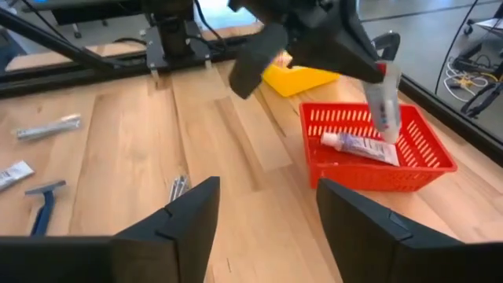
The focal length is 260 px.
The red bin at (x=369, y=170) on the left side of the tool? No.
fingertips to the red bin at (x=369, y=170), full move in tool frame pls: 11.6 cm to the right / 6.5 cm down / 14.4 cm forward.
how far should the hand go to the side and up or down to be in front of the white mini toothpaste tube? 11.2 cm to the right / 1.1 cm up.
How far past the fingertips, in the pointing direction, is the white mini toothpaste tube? 13.4 cm.
